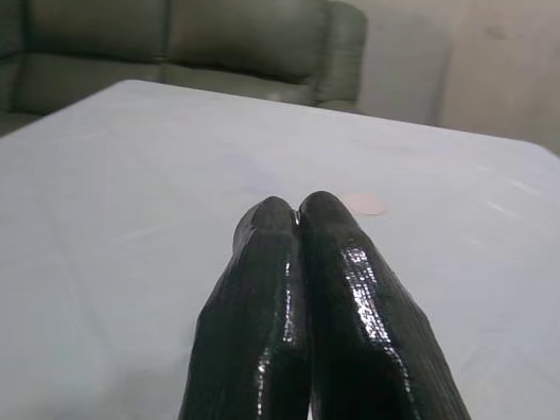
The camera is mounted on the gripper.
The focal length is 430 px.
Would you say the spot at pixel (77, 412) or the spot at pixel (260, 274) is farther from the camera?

The more distant is the spot at pixel (77, 412).

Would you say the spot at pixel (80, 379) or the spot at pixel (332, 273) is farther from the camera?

The more distant is the spot at pixel (80, 379).

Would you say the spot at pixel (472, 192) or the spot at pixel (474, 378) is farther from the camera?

The more distant is the spot at pixel (472, 192).

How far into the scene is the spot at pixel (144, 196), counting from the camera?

That's 0.378 m.

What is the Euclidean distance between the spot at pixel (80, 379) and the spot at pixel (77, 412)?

Around 0.018 m.

